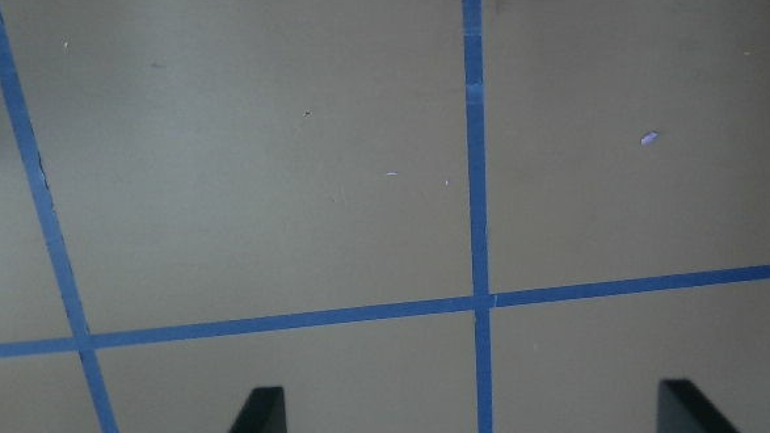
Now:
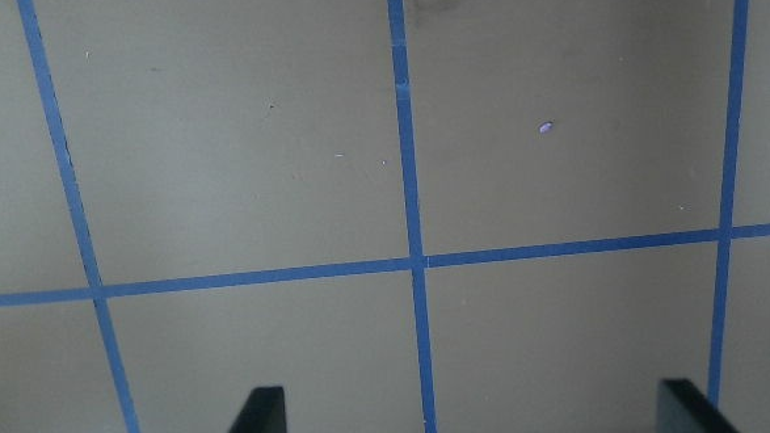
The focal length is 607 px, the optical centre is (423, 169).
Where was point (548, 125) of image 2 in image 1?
[653, 135]
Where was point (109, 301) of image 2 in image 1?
[99, 353]
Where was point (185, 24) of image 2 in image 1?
[196, 5]
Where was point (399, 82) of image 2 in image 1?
[471, 81]
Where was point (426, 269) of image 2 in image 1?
[492, 310]
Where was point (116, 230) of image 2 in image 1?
[106, 267]
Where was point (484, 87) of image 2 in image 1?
[577, 88]
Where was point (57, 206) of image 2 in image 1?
[29, 239]
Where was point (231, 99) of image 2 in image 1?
[256, 103]
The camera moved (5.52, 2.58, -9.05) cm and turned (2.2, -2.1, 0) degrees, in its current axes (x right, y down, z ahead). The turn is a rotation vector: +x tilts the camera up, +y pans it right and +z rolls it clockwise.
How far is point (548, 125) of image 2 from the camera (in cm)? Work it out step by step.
In image 1: (653, 135)
Lens distortion: small
Corrected for the turn = (653, 135) rotated by (-2.2, 2.1, 0) degrees = (678, 158)
Disparity in x = 678 - 548 = 130 px
Pixels from centre = 678 - 423 = 255 px
Depth = (focal length * move right - pixels from centre * move ahead) / disparity = (607 * 5.52 - 255 * (-9.05)) / 130 = (3350.64 - (-2307.75)) / 130 = 5658.39 / 130 = 43.5 cm
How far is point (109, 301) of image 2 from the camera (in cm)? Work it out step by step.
In image 1: (99, 353)
Lens distortion: small
Corrected for the turn = (99, 353) rotated by (-2.2, 2.1, 0) degrees = (123, 375)
Disparity in y = 375 - 301 = 74 px
Pixels from centre = 375 - 169 = 206 px
Depth = (focal length * move down - pixels from centre * move ahead) / disparity = (607 * 2.58 - 206 * (-9.05)) / 74 = (1566.06 - (-1864.3)) / 74 = 3430.36 / 74 = 46.4 cm
